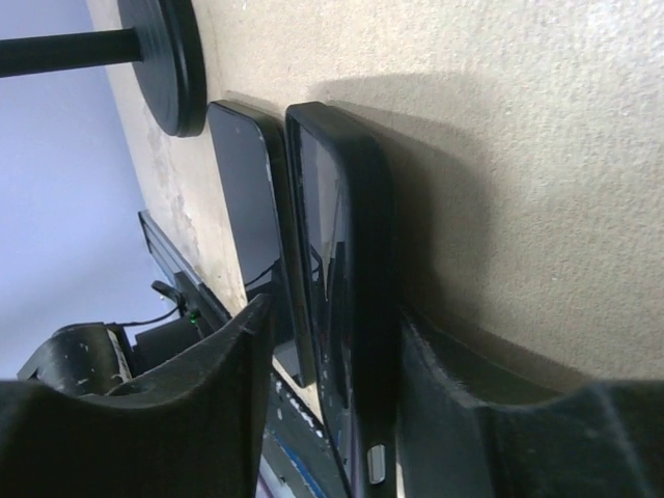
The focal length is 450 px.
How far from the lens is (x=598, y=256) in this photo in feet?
0.280

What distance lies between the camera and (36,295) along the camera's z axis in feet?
1.932

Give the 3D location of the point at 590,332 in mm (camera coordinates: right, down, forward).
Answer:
(53, 17, 92)

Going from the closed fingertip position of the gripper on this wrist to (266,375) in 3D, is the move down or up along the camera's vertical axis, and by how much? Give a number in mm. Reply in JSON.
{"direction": "down", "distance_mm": 22}

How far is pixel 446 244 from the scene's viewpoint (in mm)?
121

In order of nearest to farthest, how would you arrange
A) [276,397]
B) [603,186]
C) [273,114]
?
[603,186] → [273,114] → [276,397]

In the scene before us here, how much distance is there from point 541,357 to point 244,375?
0.070m

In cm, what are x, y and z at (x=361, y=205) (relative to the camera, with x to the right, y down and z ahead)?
(0.7, -1.0, 10.5)

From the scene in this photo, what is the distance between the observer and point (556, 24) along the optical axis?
7.9 cm

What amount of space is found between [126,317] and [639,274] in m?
0.699

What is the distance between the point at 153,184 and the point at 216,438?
0.454 m

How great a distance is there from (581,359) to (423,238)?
5.1 cm

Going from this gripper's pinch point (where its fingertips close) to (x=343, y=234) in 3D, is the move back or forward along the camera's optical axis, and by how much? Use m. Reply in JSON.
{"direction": "back", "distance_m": 0.041}

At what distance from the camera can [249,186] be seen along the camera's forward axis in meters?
0.205

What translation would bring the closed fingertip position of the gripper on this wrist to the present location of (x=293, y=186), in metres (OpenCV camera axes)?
(-0.013, -0.039, 0.008)

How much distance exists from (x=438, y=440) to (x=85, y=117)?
595mm

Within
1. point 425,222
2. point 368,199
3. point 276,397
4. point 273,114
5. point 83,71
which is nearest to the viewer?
point 368,199

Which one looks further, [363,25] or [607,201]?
[363,25]

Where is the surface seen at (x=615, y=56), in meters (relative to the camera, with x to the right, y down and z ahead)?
(0.046, -0.031, 0.072)

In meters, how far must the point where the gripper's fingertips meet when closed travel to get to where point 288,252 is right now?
0.054

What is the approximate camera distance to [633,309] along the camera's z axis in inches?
3.26

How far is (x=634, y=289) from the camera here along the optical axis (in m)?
0.081

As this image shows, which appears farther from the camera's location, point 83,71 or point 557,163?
point 83,71

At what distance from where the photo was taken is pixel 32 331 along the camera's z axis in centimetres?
60.3

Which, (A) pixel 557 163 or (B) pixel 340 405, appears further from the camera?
(B) pixel 340 405

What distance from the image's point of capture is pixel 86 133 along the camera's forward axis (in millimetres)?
554

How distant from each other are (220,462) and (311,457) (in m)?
0.219
